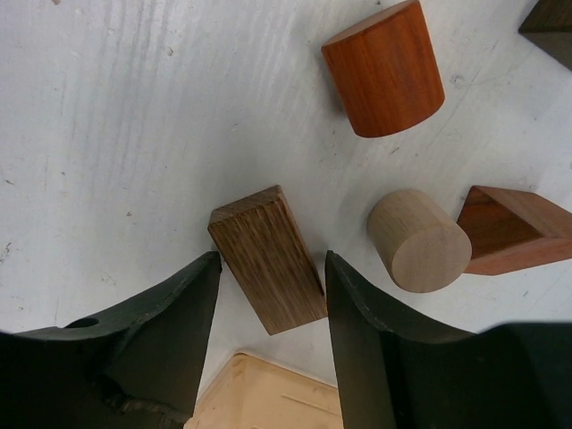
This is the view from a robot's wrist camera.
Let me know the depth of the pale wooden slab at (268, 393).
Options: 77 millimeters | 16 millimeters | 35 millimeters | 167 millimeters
167 millimeters
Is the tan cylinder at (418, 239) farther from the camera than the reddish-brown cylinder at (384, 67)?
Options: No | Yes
Yes
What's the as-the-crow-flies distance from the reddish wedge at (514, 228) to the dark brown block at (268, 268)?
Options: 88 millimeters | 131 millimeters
88 millimeters
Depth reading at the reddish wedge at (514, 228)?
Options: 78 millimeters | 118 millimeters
118 millimeters
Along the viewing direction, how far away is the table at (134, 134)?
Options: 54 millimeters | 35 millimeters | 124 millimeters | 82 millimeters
124 millimeters
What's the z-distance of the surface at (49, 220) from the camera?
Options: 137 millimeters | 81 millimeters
137 millimeters
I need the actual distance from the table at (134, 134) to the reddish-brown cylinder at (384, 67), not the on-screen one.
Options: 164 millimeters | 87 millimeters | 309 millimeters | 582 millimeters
87 millimeters
